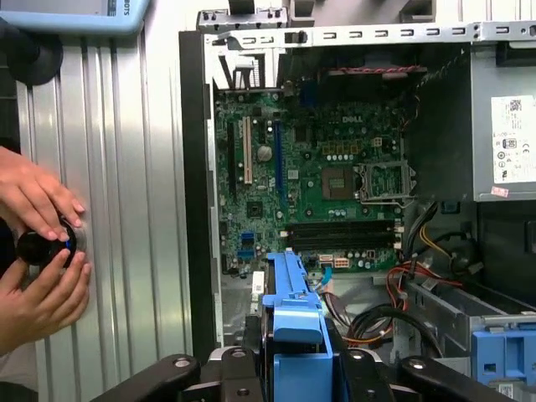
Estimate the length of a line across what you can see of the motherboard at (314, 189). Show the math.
True span ≈ 21.4 cm
Edge pixels: (313, 107), (316, 269)
Apparent span = √((316 − 313)² + (269 − 107)²) = 162 px
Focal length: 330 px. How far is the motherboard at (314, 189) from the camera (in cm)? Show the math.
Distance from the camera = focal length × true span / apparent span = 330 × 21.4 / 162 = 43.6 cm
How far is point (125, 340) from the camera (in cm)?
46.4
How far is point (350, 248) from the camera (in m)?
0.439
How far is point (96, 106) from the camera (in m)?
0.450
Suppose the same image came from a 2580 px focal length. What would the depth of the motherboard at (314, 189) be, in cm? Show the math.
Distance from the camera = focal length × true span / apparent span = 2580 × 21.4 / 162 = 340.8 cm
